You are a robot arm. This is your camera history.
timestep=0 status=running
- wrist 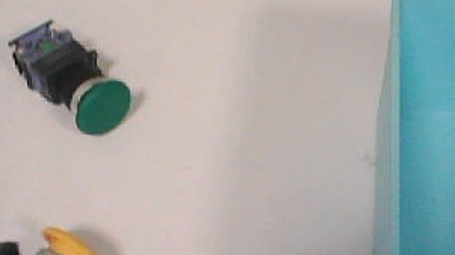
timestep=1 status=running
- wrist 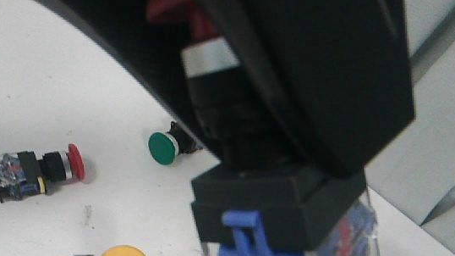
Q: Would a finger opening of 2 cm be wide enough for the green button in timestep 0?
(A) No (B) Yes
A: A
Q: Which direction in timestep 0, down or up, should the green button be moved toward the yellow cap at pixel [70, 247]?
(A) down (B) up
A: A
